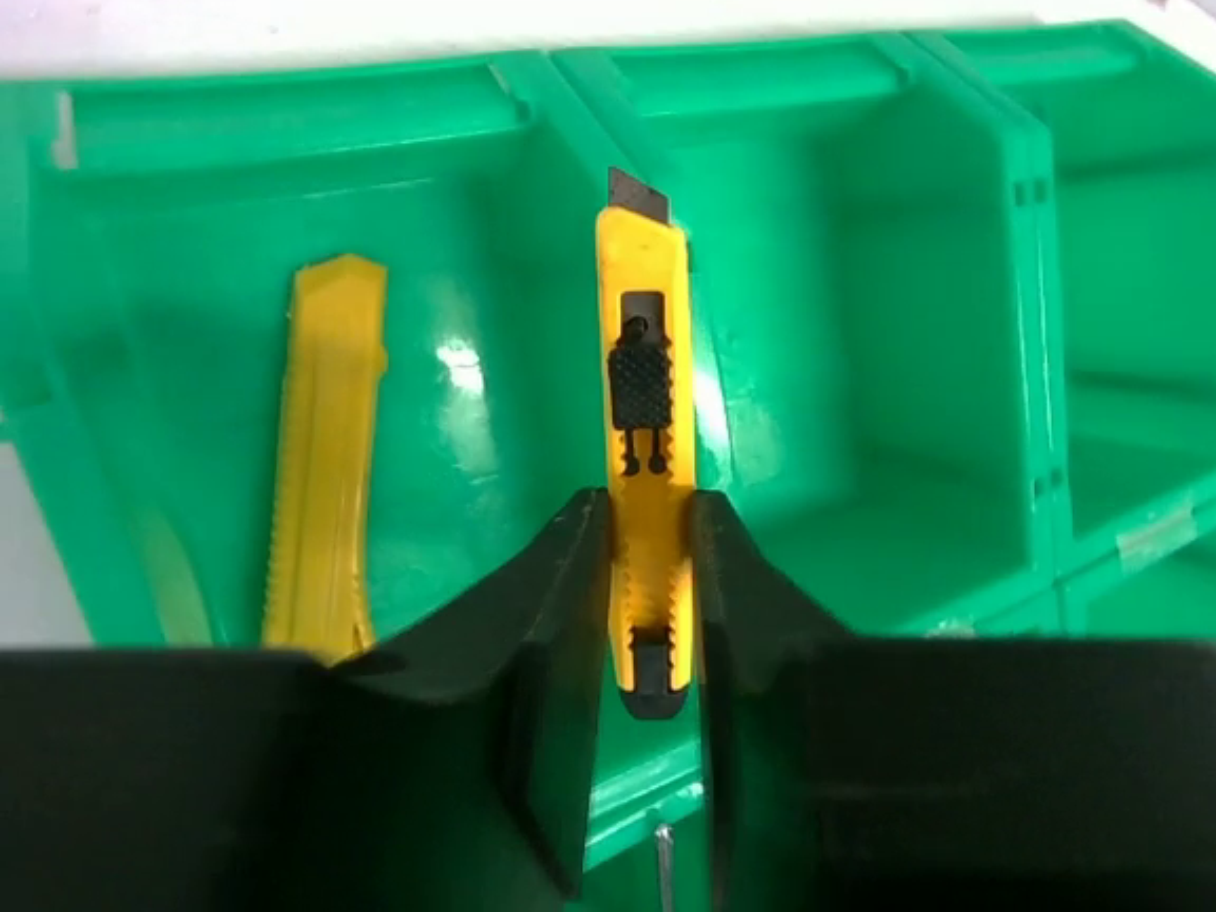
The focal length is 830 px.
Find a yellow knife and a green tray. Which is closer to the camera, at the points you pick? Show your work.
Yellow knife: pixel (642, 374), depth ≈ 13.0 cm
Green tray: pixel (1151, 216), depth ≈ 30.8 cm
Depths: 13.0 < 30.8
Closer: yellow knife
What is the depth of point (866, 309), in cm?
28.0
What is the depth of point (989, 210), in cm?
22.9
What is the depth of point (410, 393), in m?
0.22
